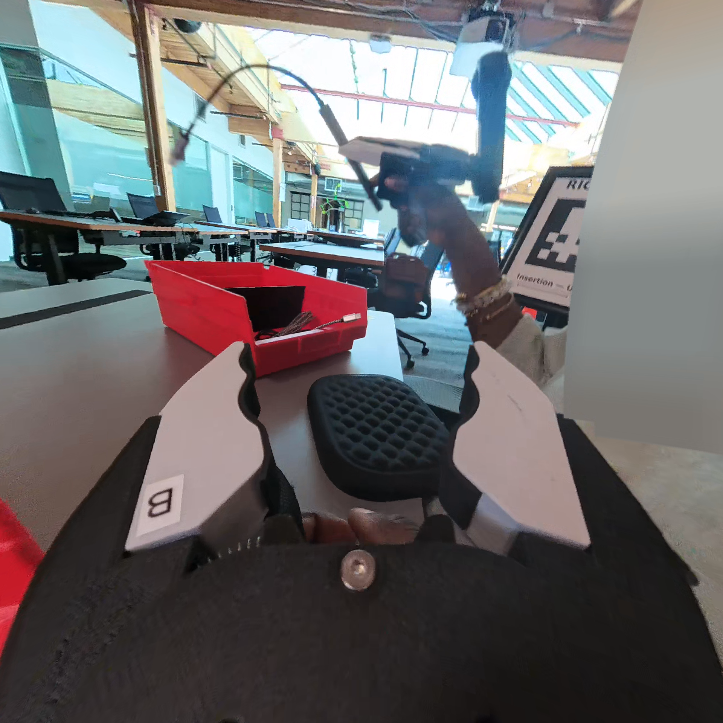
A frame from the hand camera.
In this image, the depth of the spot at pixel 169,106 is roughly 16 feet.
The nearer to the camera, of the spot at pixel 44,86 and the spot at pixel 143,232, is the spot at pixel 143,232.
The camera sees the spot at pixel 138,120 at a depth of 15 feet.
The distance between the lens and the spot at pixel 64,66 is 13 feet.
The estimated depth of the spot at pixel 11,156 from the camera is 13 feet.
